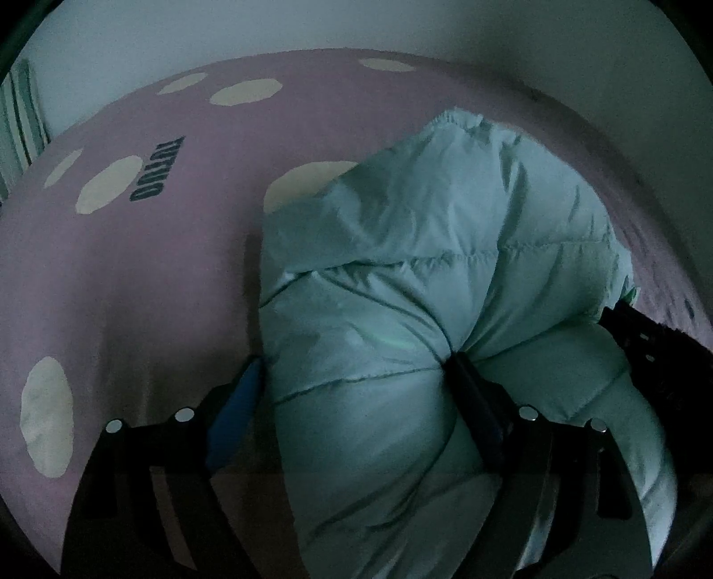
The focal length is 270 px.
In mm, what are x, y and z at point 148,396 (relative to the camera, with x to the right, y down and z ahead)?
(-117, 58, 111)

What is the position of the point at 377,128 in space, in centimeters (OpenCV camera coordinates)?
(2.0, -17.1, 25.0)

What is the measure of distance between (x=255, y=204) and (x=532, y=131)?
17.38 inches

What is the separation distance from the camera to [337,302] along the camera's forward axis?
0.101 metres

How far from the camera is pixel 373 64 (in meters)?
0.378

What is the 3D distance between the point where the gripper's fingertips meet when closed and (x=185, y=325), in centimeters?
10.0

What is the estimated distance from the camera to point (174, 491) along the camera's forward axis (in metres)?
0.040

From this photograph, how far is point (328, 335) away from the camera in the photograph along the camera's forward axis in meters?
0.095

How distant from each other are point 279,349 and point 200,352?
2.36 inches

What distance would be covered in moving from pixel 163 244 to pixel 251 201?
74 mm

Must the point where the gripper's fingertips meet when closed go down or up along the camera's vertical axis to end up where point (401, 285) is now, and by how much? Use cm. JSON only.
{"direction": "up", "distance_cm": 3.7}

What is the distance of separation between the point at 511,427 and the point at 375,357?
0.175 feet

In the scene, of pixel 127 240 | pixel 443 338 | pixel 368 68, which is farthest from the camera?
pixel 368 68

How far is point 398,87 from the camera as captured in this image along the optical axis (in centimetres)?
32.4

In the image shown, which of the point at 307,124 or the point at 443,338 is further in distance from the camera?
the point at 307,124

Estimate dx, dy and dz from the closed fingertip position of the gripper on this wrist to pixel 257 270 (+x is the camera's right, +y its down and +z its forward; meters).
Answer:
(-0.060, -0.048, 0.026)

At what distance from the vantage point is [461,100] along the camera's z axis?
33.4 cm

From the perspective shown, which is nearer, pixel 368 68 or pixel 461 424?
pixel 461 424

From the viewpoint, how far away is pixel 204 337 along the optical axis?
132mm

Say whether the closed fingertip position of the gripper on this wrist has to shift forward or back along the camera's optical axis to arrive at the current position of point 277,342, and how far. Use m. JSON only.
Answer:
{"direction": "back", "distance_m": 0.026}

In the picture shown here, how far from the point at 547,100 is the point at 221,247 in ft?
2.913

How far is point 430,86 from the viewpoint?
0.345 metres

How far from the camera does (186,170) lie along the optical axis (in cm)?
19.9

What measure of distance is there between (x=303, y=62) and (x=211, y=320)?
0.495 m

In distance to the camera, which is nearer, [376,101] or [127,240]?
[127,240]

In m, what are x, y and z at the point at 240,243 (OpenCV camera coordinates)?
(-0.076, -0.031, 0.164)

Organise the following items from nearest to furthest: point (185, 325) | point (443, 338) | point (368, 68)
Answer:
point (443, 338) → point (185, 325) → point (368, 68)
